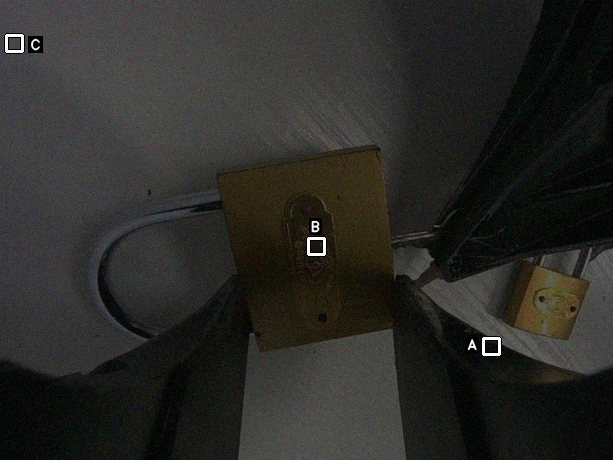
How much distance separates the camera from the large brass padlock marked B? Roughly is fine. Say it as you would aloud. Thirteen centimetres.
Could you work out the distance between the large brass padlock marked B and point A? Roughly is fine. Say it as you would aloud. Six centimetres.
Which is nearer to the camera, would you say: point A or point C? Point A.
